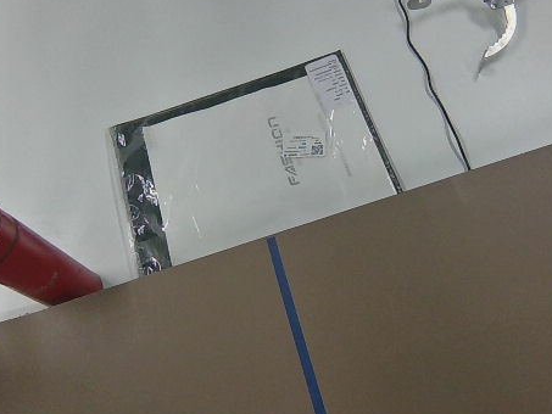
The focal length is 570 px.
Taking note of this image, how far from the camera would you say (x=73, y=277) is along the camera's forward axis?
667 millimetres

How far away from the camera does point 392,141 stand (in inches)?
30.05

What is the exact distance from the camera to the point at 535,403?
0.507 metres

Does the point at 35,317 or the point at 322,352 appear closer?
the point at 322,352

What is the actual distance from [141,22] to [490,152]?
58.1cm

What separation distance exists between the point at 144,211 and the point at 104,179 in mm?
85

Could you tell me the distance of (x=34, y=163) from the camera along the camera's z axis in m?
0.844

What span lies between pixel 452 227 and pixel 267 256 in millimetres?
199

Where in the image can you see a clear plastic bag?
[252,173]

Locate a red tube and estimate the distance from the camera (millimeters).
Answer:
(17,264), 573 millimeters

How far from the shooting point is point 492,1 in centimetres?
80.6

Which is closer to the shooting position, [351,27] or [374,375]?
[374,375]

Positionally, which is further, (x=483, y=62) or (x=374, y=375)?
(x=483, y=62)

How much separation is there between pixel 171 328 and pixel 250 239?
178 millimetres

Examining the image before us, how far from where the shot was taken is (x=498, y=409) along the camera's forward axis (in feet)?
1.675

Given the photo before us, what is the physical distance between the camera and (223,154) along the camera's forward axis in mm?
796

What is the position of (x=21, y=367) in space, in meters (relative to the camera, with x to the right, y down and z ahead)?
(-0.268, 0.169, 0.602)

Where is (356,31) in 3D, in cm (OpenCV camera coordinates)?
(12.1, -26.4, 85.3)

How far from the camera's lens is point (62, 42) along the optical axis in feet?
3.086
